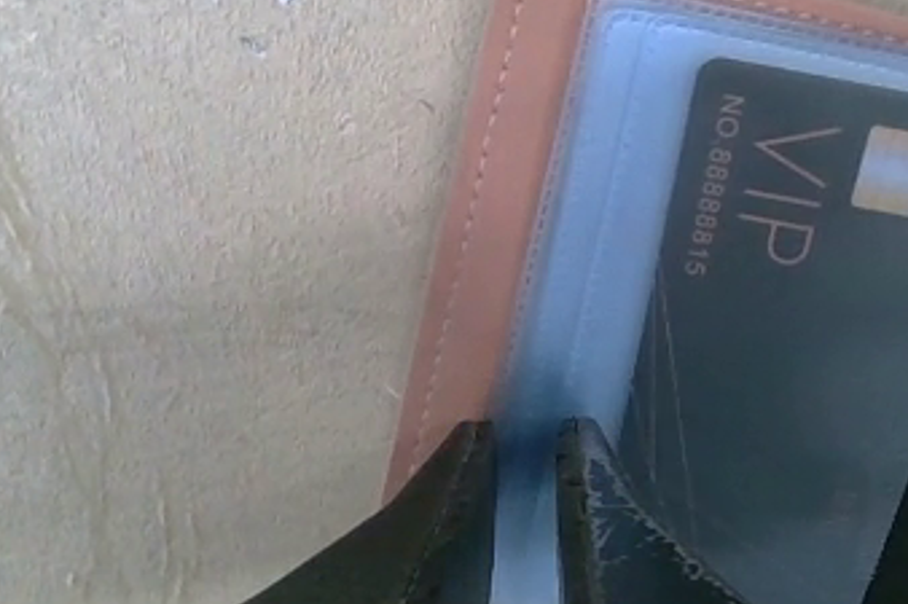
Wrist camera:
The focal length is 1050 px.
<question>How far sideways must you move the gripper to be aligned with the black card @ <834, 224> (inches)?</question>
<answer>1.7 inches to the right.</answer>
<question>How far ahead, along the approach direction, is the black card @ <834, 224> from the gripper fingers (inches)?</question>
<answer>About 0.9 inches.</answer>
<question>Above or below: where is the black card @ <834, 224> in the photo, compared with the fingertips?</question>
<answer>Above.</answer>
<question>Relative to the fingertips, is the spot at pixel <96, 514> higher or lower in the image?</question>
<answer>Lower.</answer>
